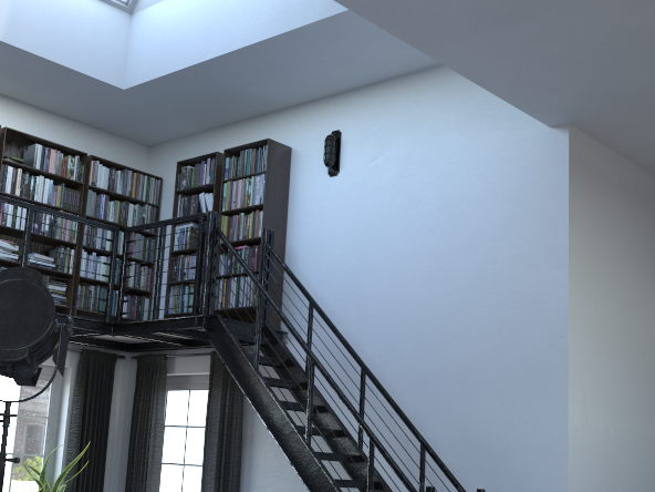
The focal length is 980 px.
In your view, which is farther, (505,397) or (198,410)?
(198,410)

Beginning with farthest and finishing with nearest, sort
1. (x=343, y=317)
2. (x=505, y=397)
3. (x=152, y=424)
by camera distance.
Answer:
(x=152, y=424)
(x=343, y=317)
(x=505, y=397)

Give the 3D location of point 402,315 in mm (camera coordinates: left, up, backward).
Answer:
(-560, -521, -7395)

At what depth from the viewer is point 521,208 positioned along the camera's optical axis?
691 centimetres

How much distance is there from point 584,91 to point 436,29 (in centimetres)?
129

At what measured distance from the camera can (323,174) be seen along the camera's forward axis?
824cm

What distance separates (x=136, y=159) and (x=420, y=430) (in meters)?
4.35

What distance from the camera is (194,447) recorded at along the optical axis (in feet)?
28.9

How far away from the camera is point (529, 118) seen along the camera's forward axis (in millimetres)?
7024

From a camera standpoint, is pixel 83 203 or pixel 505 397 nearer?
pixel 505 397

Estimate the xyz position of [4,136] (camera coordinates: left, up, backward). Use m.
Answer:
(2.78, 0.94, -8.34)

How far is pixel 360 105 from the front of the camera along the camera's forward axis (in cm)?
813

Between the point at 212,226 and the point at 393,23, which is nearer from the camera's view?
the point at 393,23

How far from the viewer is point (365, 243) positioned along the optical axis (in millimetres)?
7779

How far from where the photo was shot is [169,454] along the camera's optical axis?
9007 millimetres

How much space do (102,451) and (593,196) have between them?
194 inches

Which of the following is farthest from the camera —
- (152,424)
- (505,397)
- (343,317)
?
(152,424)

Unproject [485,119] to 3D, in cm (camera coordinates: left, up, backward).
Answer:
(-115, 93, -727)

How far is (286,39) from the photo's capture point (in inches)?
288

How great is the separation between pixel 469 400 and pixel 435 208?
1.47 m

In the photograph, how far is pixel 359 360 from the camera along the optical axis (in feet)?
23.6

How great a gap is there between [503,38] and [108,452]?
5.63m

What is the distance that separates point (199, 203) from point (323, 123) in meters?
1.39
